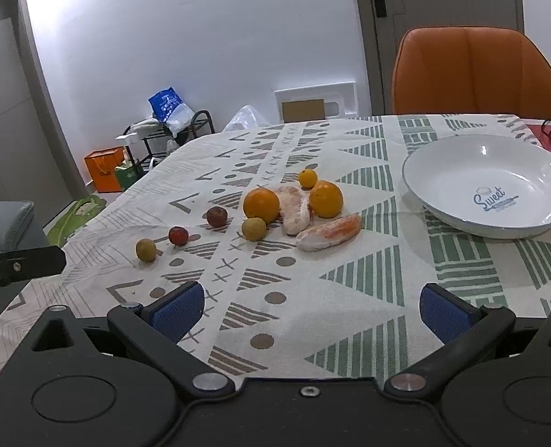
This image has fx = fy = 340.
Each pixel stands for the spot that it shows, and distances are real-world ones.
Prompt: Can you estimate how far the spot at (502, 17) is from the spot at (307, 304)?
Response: 1818 millimetres

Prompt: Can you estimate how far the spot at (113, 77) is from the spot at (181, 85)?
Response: 610 millimetres

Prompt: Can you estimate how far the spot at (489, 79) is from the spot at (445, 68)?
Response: 131 millimetres

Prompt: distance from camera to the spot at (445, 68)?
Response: 705 millimetres

